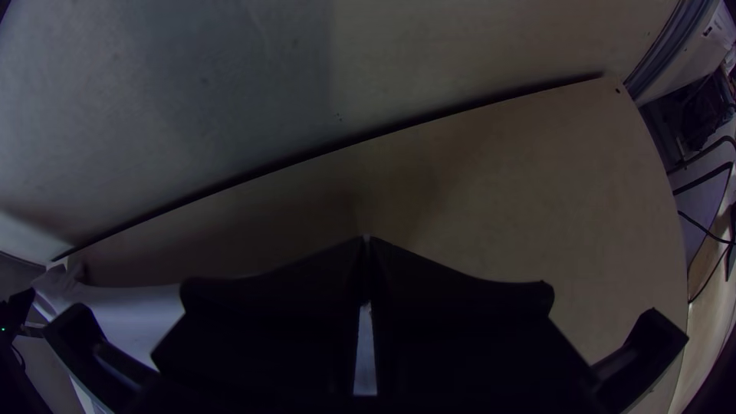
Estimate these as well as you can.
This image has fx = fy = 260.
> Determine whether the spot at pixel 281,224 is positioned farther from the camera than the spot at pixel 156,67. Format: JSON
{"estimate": true}
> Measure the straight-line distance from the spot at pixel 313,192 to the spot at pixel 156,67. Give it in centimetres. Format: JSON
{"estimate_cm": 13.0}
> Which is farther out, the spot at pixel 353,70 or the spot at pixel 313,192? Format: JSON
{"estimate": "spot at pixel 313,192"}
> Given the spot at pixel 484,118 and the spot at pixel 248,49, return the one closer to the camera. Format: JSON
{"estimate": "spot at pixel 248,49"}
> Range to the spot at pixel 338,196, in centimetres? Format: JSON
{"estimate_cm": 17.7}
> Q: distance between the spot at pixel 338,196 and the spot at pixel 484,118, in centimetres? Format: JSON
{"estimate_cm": 12.1}
